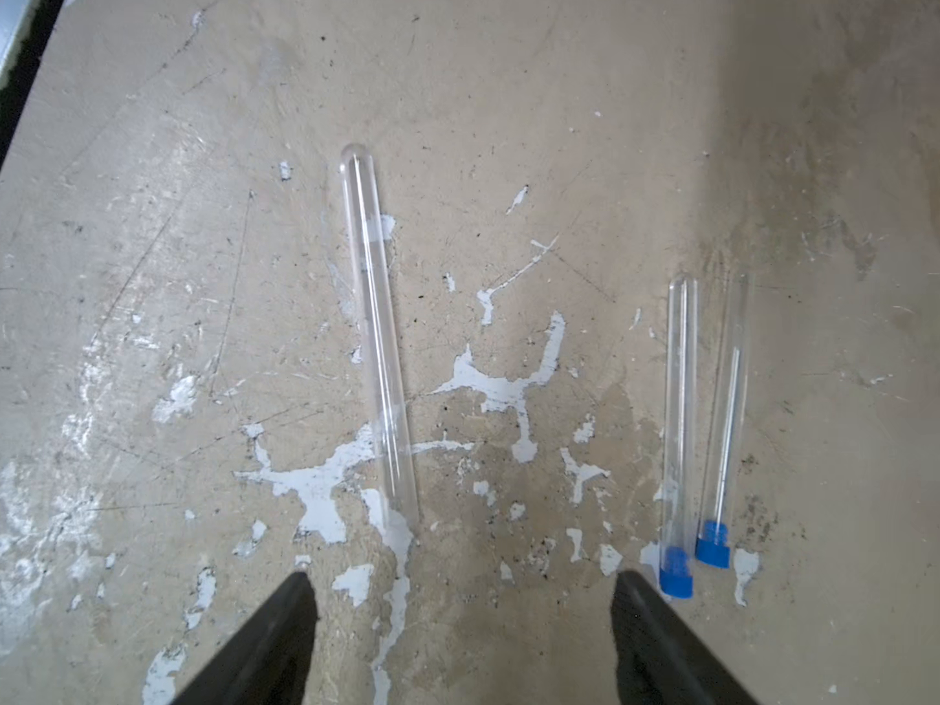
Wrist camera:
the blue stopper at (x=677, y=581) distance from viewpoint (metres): 0.224
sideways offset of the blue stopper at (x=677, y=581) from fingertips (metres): right: 0.109
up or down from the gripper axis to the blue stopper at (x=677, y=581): down
